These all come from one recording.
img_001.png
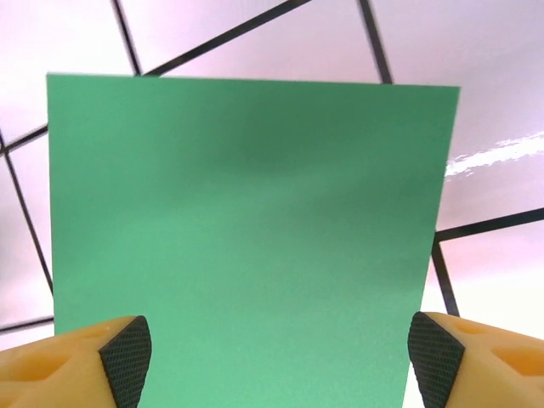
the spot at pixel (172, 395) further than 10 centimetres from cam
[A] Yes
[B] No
[A] Yes

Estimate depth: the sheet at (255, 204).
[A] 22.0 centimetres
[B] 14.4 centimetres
[B] 14.4 centimetres

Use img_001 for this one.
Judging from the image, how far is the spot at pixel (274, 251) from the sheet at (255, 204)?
2.2 centimetres

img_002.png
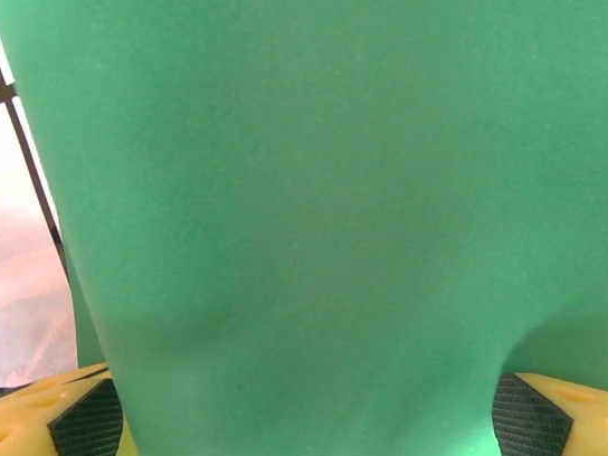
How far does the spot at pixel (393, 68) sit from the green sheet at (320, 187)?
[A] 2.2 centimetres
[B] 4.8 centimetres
[A] 2.2 centimetres

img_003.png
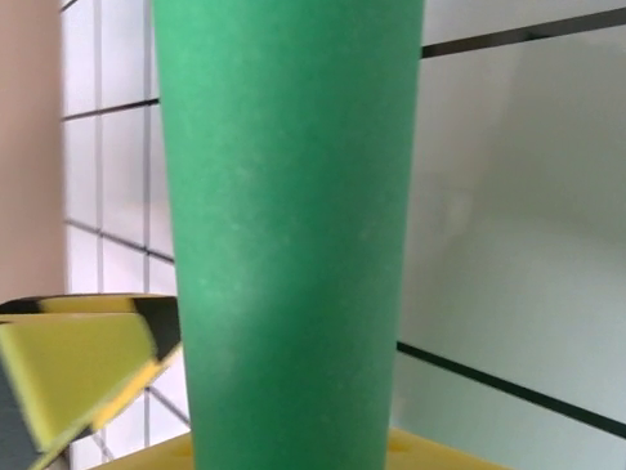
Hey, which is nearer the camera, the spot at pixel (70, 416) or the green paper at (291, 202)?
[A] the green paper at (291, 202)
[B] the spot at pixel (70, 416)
[A] the green paper at (291, 202)

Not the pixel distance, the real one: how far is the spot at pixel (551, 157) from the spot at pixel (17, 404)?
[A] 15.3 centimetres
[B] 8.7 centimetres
[A] 15.3 centimetres

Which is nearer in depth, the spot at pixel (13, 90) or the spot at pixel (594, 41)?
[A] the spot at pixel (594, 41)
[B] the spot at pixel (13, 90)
[A] the spot at pixel (594, 41)

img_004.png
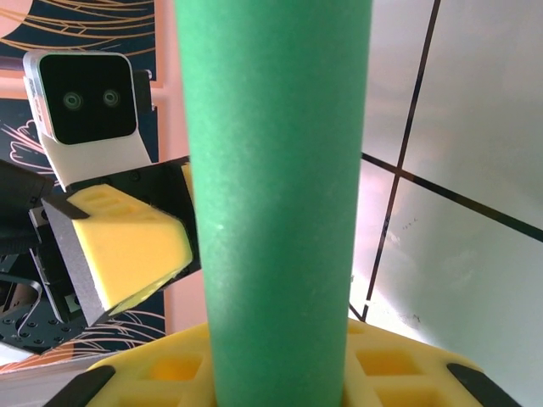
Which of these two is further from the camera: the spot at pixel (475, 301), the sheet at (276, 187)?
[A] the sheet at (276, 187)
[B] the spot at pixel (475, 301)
[B] the spot at pixel (475, 301)

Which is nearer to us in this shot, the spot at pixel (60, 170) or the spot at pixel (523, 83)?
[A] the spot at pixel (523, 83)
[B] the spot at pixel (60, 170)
[A] the spot at pixel (523, 83)

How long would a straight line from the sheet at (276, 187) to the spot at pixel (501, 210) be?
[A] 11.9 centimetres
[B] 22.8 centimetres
[A] 11.9 centimetres

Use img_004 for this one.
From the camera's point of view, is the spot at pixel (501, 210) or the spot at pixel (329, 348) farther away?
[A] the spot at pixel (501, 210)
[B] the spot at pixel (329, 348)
[A] the spot at pixel (501, 210)

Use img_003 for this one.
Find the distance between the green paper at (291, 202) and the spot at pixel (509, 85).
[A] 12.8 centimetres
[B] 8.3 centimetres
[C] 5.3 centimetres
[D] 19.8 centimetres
[A] 12.8 centimetres

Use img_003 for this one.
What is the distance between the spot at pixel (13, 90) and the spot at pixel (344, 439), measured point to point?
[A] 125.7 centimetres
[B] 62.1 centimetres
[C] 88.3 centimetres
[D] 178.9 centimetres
[B] 62.1 centimetres

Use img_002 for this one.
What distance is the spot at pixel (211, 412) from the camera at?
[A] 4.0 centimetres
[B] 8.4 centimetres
[B] 8.4 centimetres

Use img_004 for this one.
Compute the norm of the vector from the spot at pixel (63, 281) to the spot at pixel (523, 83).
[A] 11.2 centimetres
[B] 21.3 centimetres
[B] 21.3 centimetres

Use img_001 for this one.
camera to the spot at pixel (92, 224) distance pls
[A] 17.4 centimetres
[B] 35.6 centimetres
[A] 17.4 centimetres

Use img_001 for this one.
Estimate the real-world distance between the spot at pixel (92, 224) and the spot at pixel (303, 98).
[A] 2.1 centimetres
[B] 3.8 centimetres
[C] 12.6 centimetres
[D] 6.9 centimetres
[C] 12.6 centimetres

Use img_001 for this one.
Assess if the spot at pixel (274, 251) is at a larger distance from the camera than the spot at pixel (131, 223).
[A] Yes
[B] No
[B] No

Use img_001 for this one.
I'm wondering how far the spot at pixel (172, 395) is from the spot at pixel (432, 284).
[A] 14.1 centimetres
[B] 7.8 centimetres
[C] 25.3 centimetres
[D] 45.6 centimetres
[A] 14.1 centimetres

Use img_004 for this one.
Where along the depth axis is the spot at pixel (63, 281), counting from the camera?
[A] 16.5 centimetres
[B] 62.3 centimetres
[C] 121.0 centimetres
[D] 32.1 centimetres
[A] 16.5 centimetres

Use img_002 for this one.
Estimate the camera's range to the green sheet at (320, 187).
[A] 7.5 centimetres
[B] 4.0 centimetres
[A] 7.5 centimetres

